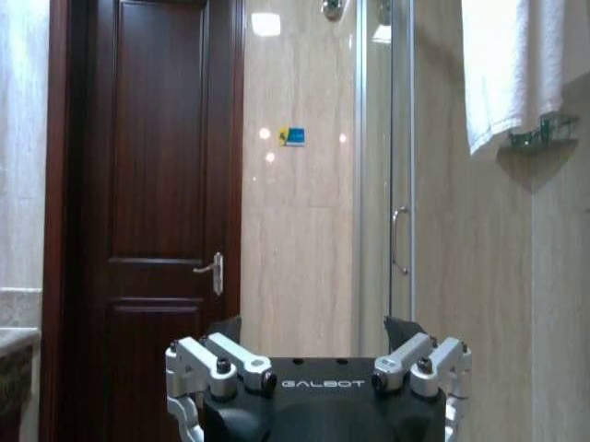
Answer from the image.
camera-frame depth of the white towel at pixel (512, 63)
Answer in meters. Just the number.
0.6
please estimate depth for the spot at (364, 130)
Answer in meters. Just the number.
1.3
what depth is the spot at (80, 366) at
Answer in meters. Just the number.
1.3
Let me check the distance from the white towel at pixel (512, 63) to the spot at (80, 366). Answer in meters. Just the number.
1.7
